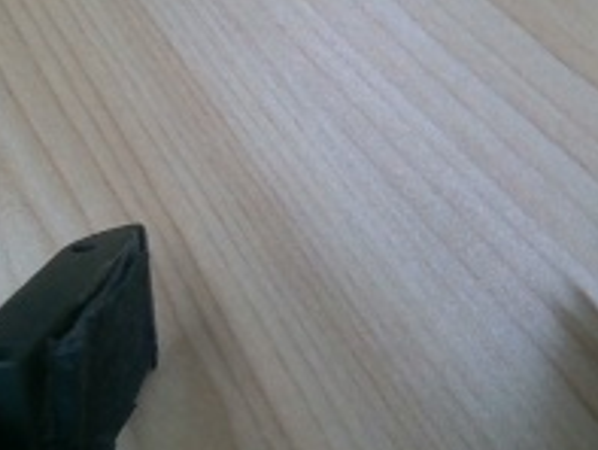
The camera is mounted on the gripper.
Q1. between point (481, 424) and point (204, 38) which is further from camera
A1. Point (204, 38)

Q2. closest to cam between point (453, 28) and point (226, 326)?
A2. Point (226, 326)

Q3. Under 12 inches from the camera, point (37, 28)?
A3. Yes

